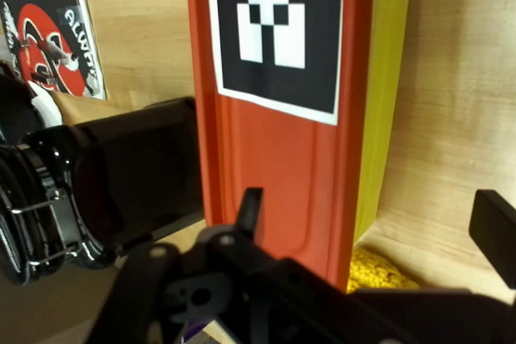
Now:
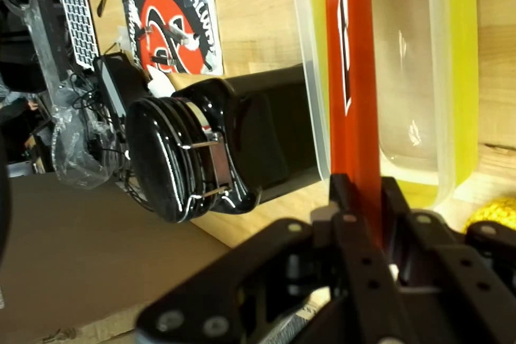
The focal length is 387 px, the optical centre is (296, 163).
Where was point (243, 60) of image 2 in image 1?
[124, 87]
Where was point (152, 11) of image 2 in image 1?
[29, 24]
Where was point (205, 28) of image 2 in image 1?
[83, 50]
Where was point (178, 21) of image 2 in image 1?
[55, 38]
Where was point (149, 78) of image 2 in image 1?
[33, 93]
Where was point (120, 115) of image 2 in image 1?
out of view
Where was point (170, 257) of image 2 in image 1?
[56, 294]
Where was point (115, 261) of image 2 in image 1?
out of view
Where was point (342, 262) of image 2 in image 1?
on the gripper
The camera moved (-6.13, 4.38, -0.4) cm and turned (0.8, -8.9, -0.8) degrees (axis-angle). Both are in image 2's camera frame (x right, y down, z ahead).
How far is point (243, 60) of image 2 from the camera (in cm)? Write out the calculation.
Same point in image 1: (124, 87)
Lens distortion: small
Corrected for the turn = (124, 87) rotated by (-0.8, 8.9, 0.8) degrees = (193, 95)
Disparity in x = 193 - 243 = -50 px
Pixels from centre = 193 - 296 = -103 px
Depth = (focal length × move right - pixels from centre × move ahead) / disparity = (387 × (-6.13) - (-103) × (-0.4)) / (-50) = (-2372.31 - 41.2) / (-50) = -2413.51 / (-50) = 48.3 cm
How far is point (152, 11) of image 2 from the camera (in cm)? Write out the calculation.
Same point in image 1: (29, 24)
Lens distortion: small
Corrected for the turn = (29, 24) rotated by (-0.8, 8.9, 0.8) degrees = (112, 39)
Disparity in x = 112 - 152 = -40 px
Pixels from centre = 112 - 296 = -184 px
Depth = (focal length × move right - pixels from centre × move ahead) / disparity = (387 × (-6.13) - (-184) × (-0.4)) / (-40) = (-2372.31 - 73.6) / (-40) = -2445.91 / (-40) = 61.1 cm
